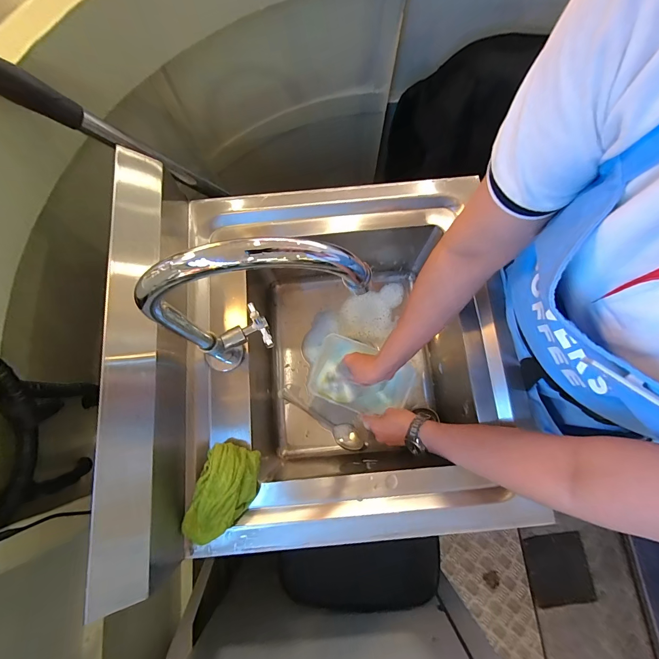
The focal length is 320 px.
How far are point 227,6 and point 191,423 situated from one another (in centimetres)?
57.8

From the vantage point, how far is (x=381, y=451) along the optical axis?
59.9 centimetres

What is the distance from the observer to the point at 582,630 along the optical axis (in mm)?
1055

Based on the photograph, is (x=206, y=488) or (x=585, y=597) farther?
(x=585, y=597)

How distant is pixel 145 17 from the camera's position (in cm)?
38.7

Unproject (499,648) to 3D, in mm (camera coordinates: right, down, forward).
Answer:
(566, 1061, 1066)

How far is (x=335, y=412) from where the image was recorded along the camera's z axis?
2.075ft

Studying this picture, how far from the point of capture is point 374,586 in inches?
28.70

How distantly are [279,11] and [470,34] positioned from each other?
0.363 metres

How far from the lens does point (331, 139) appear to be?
2.618ft

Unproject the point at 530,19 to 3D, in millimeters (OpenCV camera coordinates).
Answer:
(344, -531, 549)

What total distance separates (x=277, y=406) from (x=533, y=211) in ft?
1.708

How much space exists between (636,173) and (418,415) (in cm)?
38.0

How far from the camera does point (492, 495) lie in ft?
1.352

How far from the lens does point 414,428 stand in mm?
478

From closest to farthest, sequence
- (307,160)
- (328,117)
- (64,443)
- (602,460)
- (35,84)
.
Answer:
(602,460)
(35,84)
(64,443)
(328,117)
(307,160)

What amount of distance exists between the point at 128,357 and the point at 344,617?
2.367 feet

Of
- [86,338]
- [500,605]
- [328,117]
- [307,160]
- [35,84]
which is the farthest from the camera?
[500,605]

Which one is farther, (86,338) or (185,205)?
(86,338)

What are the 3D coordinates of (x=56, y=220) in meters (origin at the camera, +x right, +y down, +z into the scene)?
(-0.396, -0.159, 0.466)

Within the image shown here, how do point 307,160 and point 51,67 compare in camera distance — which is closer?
point 51,67

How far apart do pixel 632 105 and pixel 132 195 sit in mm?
536

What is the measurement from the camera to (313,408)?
0.637 m
